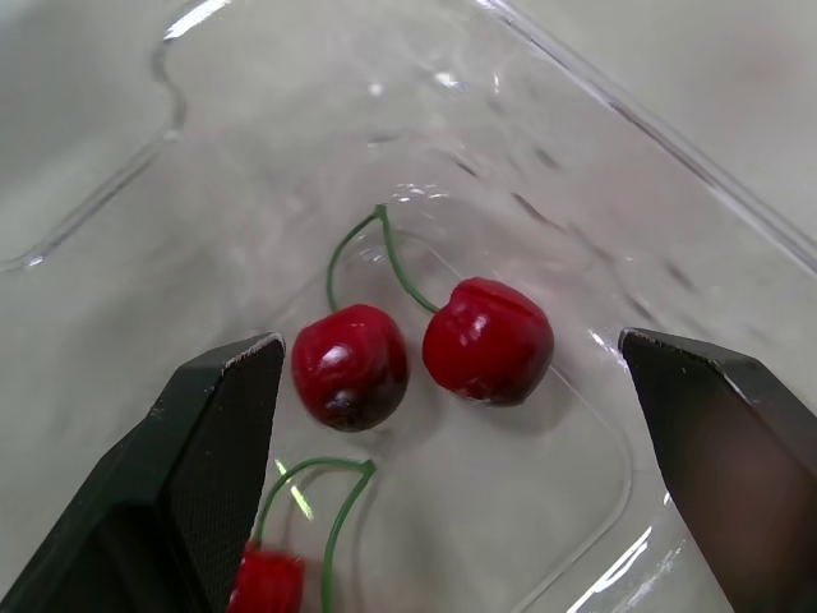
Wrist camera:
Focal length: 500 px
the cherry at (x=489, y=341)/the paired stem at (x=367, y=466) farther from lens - The paired stem
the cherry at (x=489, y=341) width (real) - 2.9 cm
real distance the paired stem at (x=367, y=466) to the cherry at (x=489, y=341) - 5.0 cm
